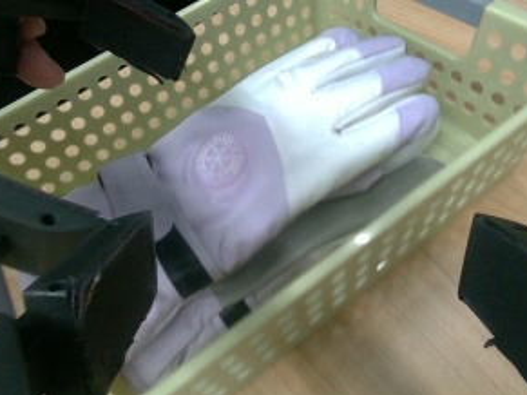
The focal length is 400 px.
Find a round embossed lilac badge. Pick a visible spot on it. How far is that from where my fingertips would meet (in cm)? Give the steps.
Where the fingertips would meet: pixel (300, 240), depth: about 11.2 cm
Round embossed lilac badge: pixel (220, 158), depth: about 20.5 cm
Forward = object depth - fingertip depth = 20.5 - 11.2 = 9.3 cm
Right of the fingertips: about -3.4 cm
Down from the fingertips: about -3.7 cm
Straight-line distance = sqrt(forward^2 + right^2 + down^2) = sqrt(9.3^2 + (-3.4)^2 + (-3.7)^2) = 10.6 cm
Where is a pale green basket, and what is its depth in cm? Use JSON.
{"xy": [76, 125], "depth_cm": 26.2}
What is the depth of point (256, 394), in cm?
20.3
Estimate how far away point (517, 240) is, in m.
0.076
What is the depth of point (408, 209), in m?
0.153
